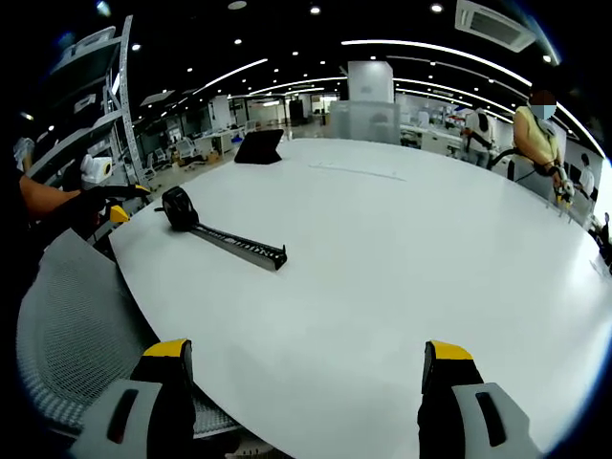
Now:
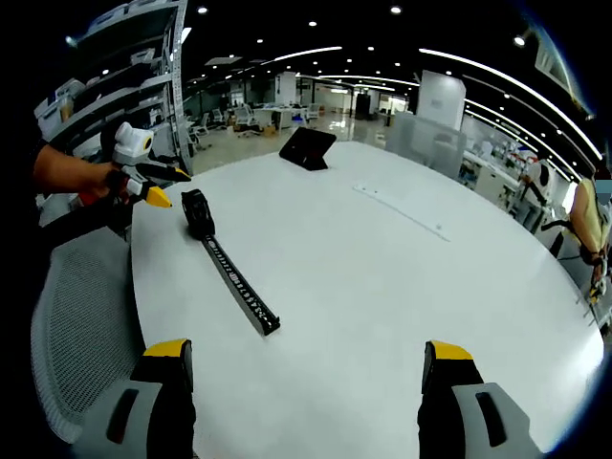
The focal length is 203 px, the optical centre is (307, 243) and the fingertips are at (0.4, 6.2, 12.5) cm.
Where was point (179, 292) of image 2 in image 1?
[176, 278]
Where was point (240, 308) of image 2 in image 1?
[239, 275]
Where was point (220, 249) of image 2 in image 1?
[210, 229]
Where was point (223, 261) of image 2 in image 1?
[215, 235]
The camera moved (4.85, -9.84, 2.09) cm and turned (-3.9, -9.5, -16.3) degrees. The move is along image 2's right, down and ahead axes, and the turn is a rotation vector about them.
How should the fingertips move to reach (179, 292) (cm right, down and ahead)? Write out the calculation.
In image 1: (176, 278)
Lens distortion: too large to triangulate
Depth by eye: about 26.6 cm
Right of the camera: about -20.1 cm
Down from the camera: about 7.5 cm
Offset = (right, down, depth) - fingertips = (-20.1, 7.5, 26.6) - (0.4, 6.2, 12.5) = (-20.5, 1.3, 14.1) cm
Between the fingers? no
